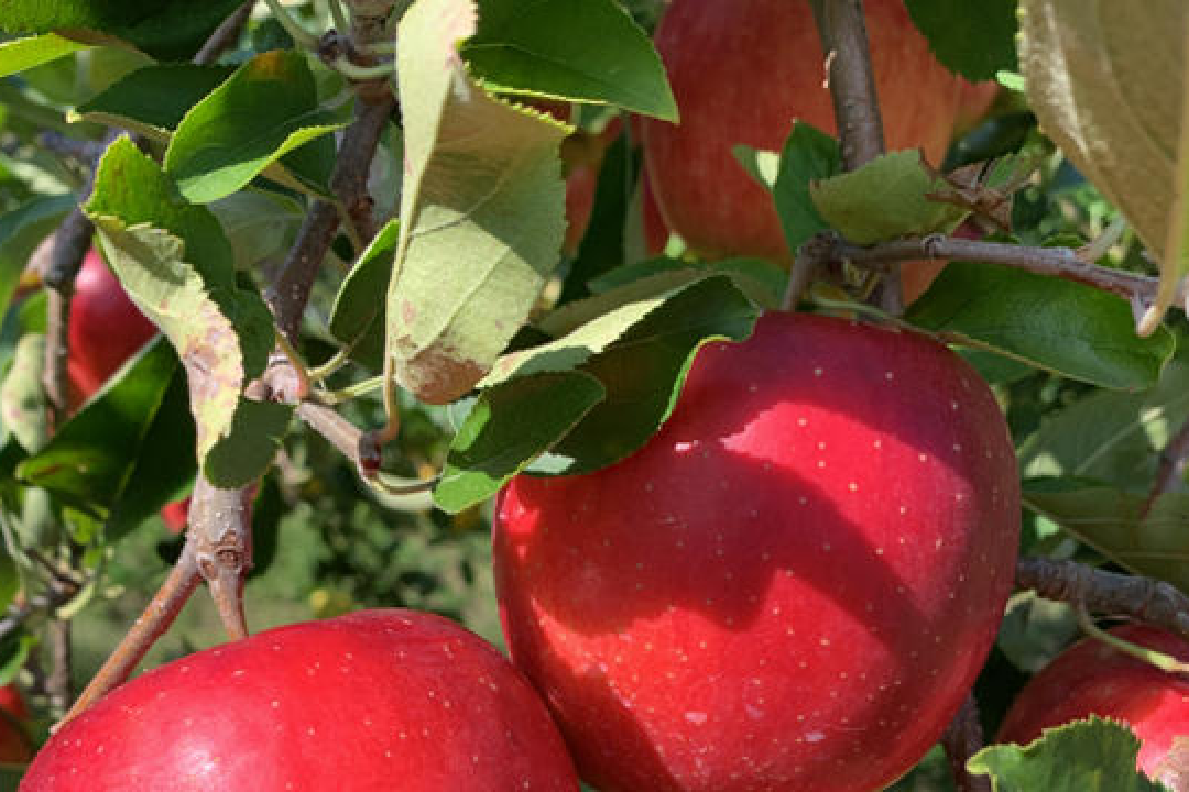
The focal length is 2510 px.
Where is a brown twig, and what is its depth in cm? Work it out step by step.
Location: (1007, 258)
Endpoints: (835, 240), (1157, 282)
Size in pixels = √((1157 - 835)² + (282 - 240)²) = 325 px
True size ≈ 4.5 cm
Depth = focal length · true size / size in pixels = 2510 · 4.5 / 325 = 34.8 cm
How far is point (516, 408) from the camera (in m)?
0.36
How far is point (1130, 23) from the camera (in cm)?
27.2
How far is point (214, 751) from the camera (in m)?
0.35
